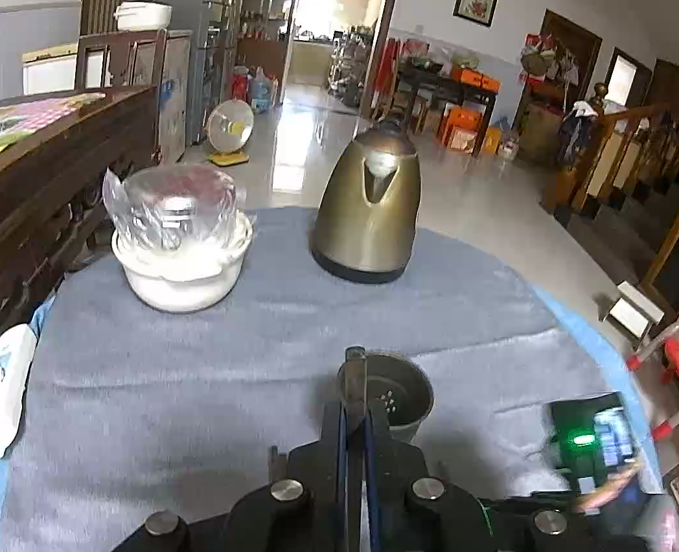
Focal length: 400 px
**Question:** For this image, determine the depth of the surface at column 589, row 490. [centimeters] Tell me briefly.
**Answer:** About 16.1 centimeters from the camera.

**Question:** What's the camera depth reading for the surface at column 483, row 278 in centimeters? Answer in a sentence.
**Answer:** I'd estimate 67.8 centimeters.

**Question:** Is the surface at column 59, row 74 nearer to the camera than the surface at column 274, row 30, or the other way round? Answer in a sentence.
**Answer:** It's the surface at column 59, row 74.

**Question:** From this vantage point, how far off is the surface at column 129, row 278 in centimeters? Answer in a sentence.
**Answer:** It's 44.3 centimeters away.

**Question:** Report the depth value at the surface at column 448, row 308. [centimeters] Answer in a sentence.
**Answer:** That's 58.6 centimeters.

**Question:** Compute the depth of the surface at column 158, row 436 in camera coordinates. [centimeters] Answer in a sentence.
**Answer:** The depth is 33.1 centimeters.

**Question:** Tell me how far it is between the surface at column 129, row 278 and the surface at column 59, row 74. [centimeters] Tell me briefly.
**Answer:** roughly 139.4 centimeters

**Question:** distance from the surface at column 448, row 308 to the surface at column 158, row 436 in centimeters? Tell me briefly.
**Answer:** About 43.7 centimeters, straight-line.

